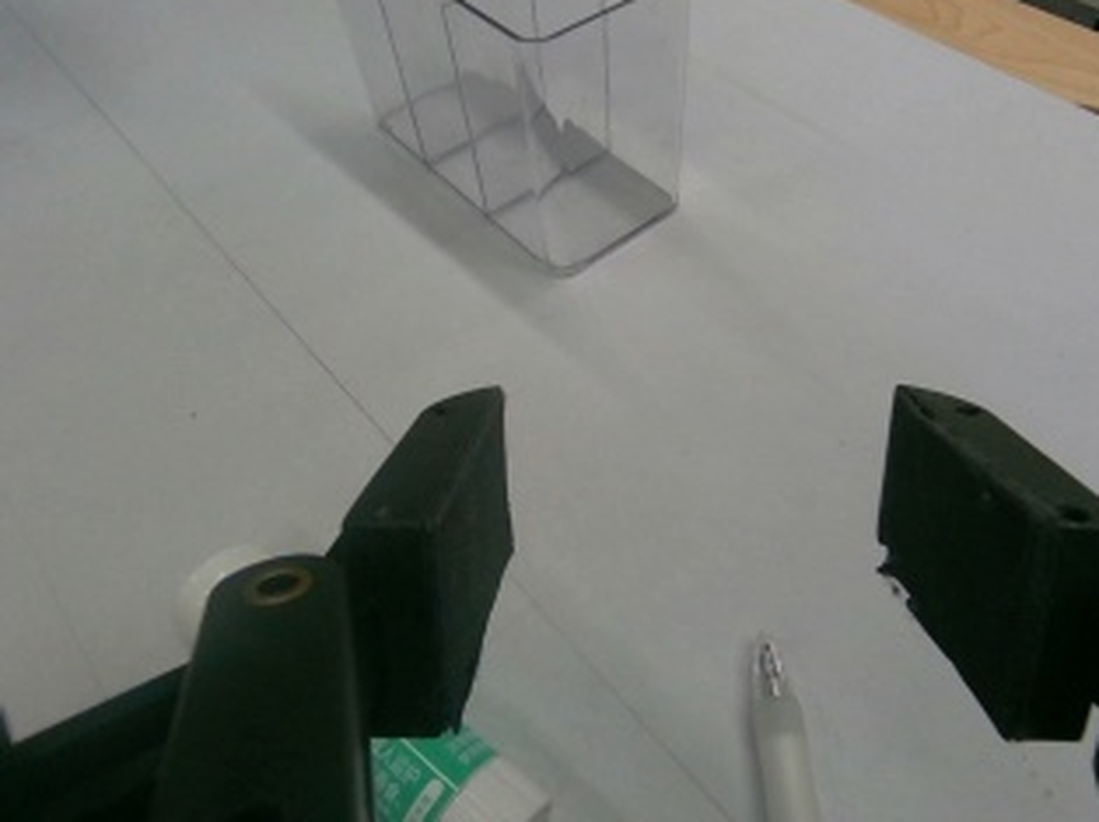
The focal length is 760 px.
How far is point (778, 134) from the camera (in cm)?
30.8
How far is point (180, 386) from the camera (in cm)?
24.1
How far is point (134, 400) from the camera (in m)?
0.238
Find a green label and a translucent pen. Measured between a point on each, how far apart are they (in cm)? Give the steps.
Green label: pixel (421, 778), depth: about 15.0 cm
Translucent pen: pixel (785, 746), depth: about 16.7 cm
Offset in the image plane: about 7.6 cm
Depth offset = 16.7 - 15.0 = 1.7 cm
Straight-line distance = sqrt(offset in the image plane^2 + depth offset^2) = sqrt(7.6^2 + 1.7^2) = 7.8 cm
